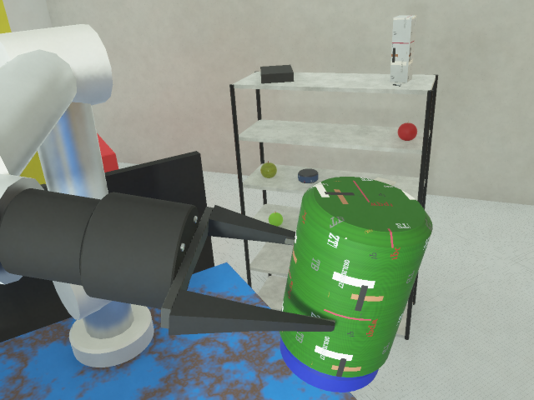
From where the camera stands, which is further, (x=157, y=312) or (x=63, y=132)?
(x=157, y=312)

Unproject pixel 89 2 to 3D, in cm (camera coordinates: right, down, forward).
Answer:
(-134.8, -150.6, 358.0)

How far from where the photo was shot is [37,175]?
6.397ft

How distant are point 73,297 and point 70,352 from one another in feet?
0.482

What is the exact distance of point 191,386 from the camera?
0.660 meters

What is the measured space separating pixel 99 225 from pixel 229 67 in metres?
3.253

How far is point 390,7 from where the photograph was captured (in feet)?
9.288

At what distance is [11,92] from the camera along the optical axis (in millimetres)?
418

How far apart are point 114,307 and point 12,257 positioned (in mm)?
423

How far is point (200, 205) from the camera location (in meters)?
0.981

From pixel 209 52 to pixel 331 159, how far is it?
117.6 cm

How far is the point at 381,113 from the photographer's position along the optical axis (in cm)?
312.2

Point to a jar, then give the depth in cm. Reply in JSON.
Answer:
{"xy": [351, 278], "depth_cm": 26.3}

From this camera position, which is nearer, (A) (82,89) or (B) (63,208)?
(B) (63,208)

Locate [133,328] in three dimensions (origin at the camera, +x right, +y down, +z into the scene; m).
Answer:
(-0.206, 0.198, 0.723)

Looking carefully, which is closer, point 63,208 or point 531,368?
point 63,208

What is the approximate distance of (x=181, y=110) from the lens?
3.692m

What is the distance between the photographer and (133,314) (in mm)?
754
